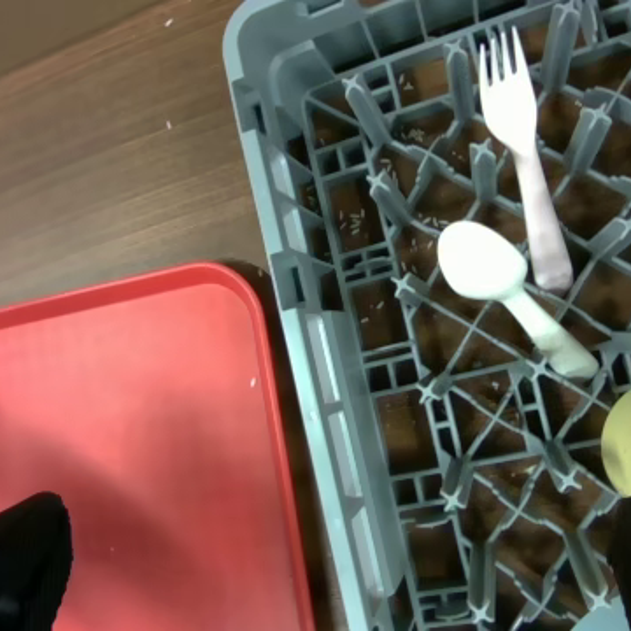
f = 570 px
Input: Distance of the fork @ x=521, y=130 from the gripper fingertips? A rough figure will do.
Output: Approx. 0.24 metres.
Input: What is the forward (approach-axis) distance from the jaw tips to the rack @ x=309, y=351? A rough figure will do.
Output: Approx. 0.18 metres.
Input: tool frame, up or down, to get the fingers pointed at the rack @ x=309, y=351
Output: Down.
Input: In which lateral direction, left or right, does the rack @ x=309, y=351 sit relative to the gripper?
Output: Left.
